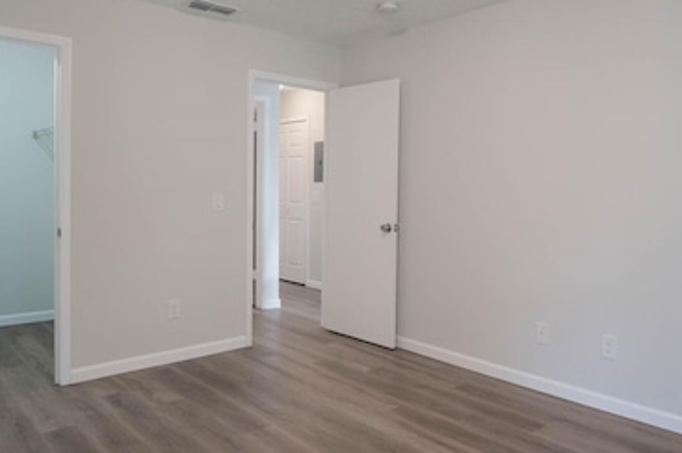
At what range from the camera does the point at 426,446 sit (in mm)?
2780

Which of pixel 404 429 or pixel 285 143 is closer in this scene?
pixel 404 429

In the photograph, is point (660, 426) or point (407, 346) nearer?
point (660, 426)

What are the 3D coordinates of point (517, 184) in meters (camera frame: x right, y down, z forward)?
(1.12, -0.27, 3.57)

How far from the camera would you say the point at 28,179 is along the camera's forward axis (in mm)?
5100

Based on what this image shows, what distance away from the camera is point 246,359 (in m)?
4.15

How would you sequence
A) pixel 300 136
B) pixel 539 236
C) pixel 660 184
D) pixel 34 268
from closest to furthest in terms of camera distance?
pixel 660 184 < pixel 539 236 < pixel 34 268 < pixel 300 136

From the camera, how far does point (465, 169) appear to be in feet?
12.8

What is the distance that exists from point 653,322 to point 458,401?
1.15 metres

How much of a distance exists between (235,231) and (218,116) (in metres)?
0.86

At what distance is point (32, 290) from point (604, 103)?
4.83 metres

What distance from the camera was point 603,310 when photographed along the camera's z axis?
3.18 meters

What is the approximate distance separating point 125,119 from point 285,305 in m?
2.81

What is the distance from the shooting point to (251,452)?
9.00 feet

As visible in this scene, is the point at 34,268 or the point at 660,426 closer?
the point at 660,426

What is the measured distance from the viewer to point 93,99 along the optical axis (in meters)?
3.61

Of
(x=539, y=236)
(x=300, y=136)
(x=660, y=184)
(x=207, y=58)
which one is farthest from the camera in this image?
(x=300, y=136)

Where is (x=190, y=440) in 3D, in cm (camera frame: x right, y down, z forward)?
(-72, 103, 286)

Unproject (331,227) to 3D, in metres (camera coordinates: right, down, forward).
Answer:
(-0.07, 0.00, 4.87)

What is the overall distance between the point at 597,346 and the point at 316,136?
14.5 ft

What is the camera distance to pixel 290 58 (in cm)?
454

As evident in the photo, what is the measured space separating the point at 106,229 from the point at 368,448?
2139mm

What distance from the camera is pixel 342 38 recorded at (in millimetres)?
4615
